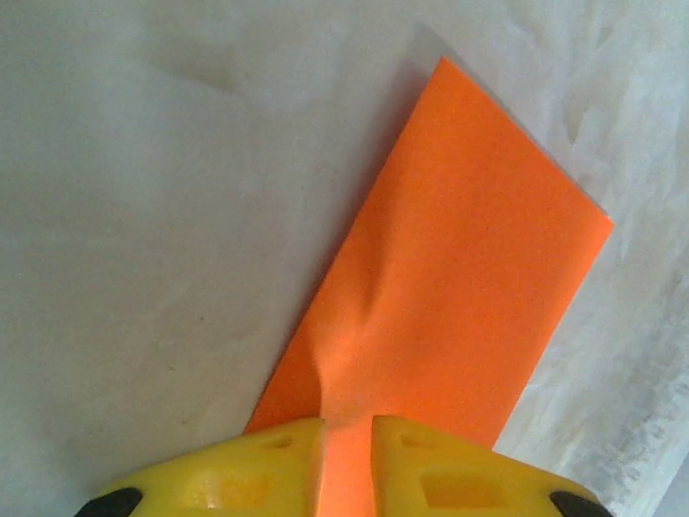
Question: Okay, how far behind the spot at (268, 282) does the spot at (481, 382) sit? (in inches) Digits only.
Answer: 2.2

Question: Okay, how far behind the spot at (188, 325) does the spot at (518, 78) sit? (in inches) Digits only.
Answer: 1.0

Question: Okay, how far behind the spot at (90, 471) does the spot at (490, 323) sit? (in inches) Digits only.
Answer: 2.2

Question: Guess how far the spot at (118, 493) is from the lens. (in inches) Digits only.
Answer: 2.4

